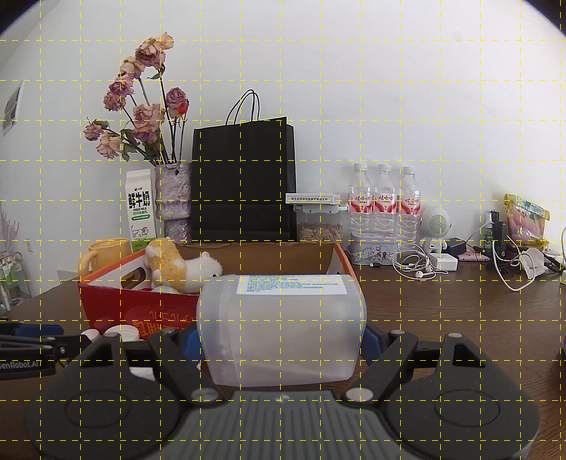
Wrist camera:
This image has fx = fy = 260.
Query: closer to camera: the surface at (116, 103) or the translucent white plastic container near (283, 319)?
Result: translucent white plastic container near (283, 319)
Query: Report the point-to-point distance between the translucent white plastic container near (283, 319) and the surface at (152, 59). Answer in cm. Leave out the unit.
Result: 57.9
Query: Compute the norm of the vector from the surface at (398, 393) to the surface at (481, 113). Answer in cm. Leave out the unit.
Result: 83.6
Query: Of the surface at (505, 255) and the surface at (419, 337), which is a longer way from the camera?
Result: surface at (505, 255)
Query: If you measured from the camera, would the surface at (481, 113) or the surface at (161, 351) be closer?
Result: surface at (161, 351)
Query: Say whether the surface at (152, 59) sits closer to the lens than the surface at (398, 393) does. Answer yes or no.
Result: no
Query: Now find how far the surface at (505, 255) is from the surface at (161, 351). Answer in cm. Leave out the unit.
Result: 79.4
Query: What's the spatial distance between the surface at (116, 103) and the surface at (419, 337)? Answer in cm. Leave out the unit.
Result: 83.7
